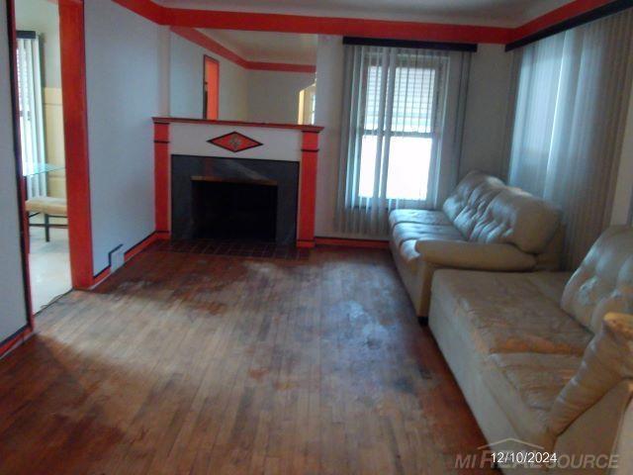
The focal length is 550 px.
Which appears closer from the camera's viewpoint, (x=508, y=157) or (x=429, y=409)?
(x=429, y=409)

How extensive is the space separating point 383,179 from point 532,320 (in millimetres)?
2982

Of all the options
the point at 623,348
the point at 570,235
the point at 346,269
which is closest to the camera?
the point at 623,348

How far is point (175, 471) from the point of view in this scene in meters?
2.04

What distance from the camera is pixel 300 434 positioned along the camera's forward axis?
91.1 inches

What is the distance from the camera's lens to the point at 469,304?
2727 millimetres

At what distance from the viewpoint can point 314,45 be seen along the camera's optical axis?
7.23 meters

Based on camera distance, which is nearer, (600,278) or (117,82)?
(600,278)

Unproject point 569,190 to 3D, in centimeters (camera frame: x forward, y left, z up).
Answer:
(367, -168, 31)

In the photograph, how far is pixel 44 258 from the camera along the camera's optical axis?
455 cm

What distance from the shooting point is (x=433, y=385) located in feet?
9.10

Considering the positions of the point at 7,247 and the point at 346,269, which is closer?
the point at 7,247

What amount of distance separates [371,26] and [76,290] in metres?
3.45

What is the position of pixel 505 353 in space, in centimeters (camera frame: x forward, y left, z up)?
(223, -77, -47)

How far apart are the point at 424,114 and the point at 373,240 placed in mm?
1329

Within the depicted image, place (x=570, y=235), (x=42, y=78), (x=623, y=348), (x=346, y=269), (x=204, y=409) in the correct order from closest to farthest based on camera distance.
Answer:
(x=623, y=348) → (x=204, y=409) → (x=570, y=235) → (x=346, y=269) → (x=42, y=78)

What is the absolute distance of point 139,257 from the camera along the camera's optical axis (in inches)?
188

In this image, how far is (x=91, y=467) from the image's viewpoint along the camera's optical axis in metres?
2.04

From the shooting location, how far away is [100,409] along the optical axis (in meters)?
2.41

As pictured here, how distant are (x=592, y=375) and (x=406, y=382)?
4.48ft

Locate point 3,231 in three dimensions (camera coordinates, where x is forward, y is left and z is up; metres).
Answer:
(2.80, 1.59, 0.03)

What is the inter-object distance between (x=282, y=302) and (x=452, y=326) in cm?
138

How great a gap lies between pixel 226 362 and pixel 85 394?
0.70 meters
